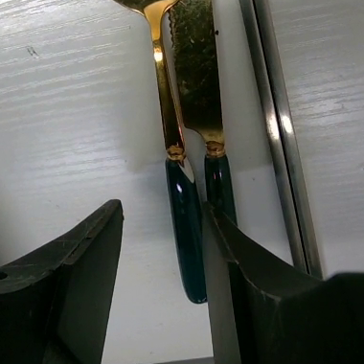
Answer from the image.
- how far forward must the claw go to be level with the knife near (199, 58)
Measure in meters.
- approx. 0.033 metres
- Give the straight-line distance between the spoon near (184, 221) and the tool tip. Measure in meters.
- approx. 0.017 metres
- Can you see if the knife near (199, 58) is left of the fingertips? Answer yes or no.
- no
